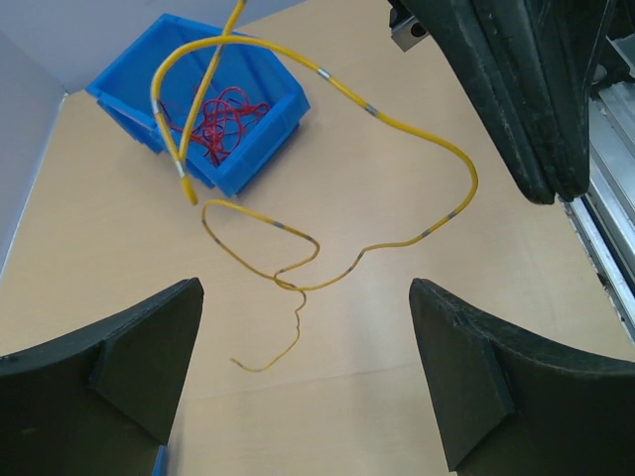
Which way should the end effector shift to line up with the divided blue bin seen at <252, 68>, left or right? Tell me briefly.
Answer: Hmm, left.
How far past the fingertips, in the pointing direction, is the divided blue bin seen at <252, 68>? Tell me briefly.
Answer: The divided blue bin seen at <252, 68>: 0.372 metres.
